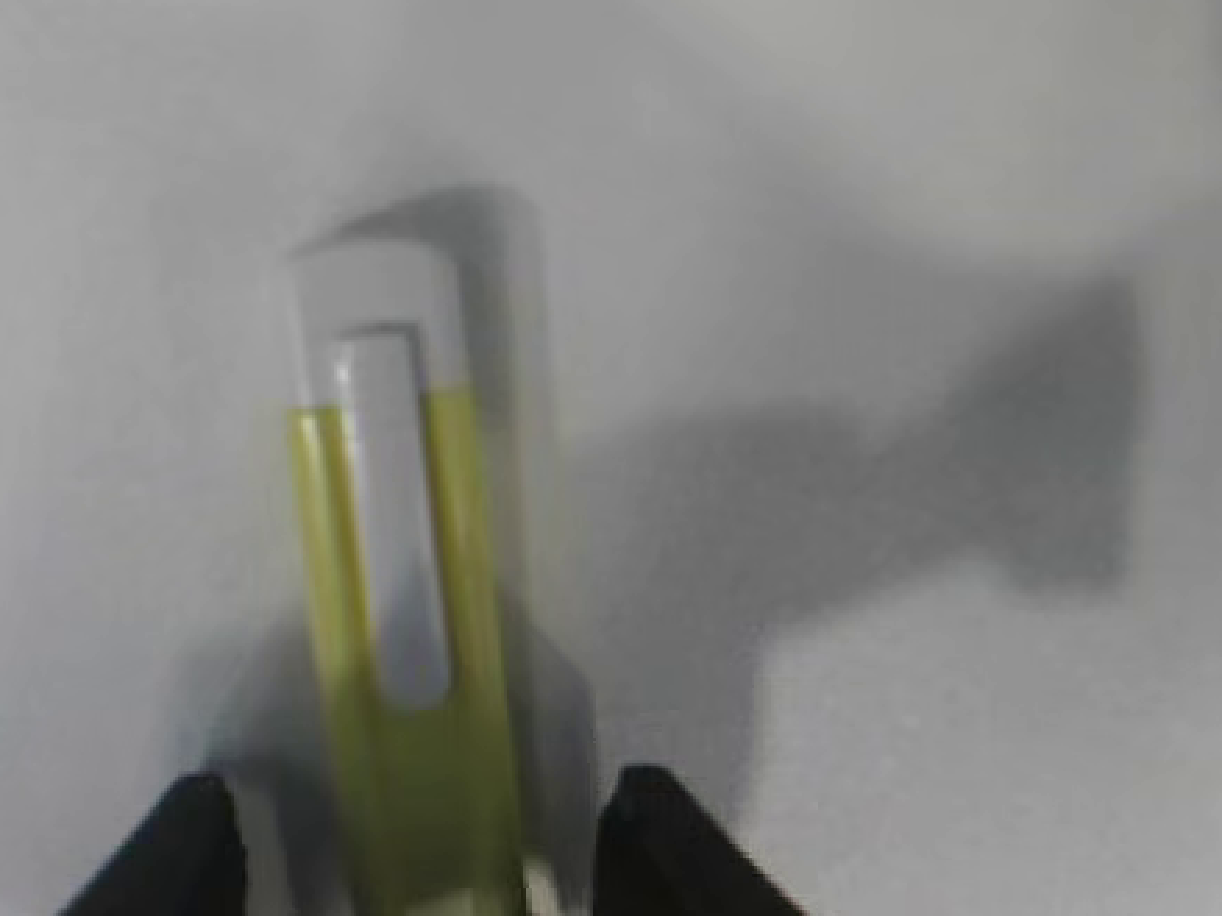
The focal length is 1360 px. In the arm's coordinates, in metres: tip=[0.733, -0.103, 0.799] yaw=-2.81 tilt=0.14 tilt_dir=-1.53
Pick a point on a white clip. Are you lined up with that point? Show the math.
White clip: pixel (416, 549)
Going straight down, the gripper lands at: (411, 808)
Offset right in the picture ≈ -0.001 m
Offset up in the picture ≈ 0.026 m
Picture right, in the arm's axes = (cos(yaw), sin(yaw)) = (cos(-2.81), sin(-2.81)) = (-0.946, -0.326)
Picture up, in the arm's axes = (-sin(yaw), cos(yaw)) = (0.326, -0.946)
Move = offset right · picture right + offset up · picture up = -0.001 · (-0.946, -0.326) + 0.026 · (0.326, -0.946) = (0.009, -0.024) m
Goal = tip + move = (0.733, -0.103) + (0.009, -0.024) = (0.742, -0.127) m
Length of the move = √(0.009² + (-0.024)²) = 0.026 m
Lined up (within 0.02 m)? 0.026 ≥ 0.02, so no
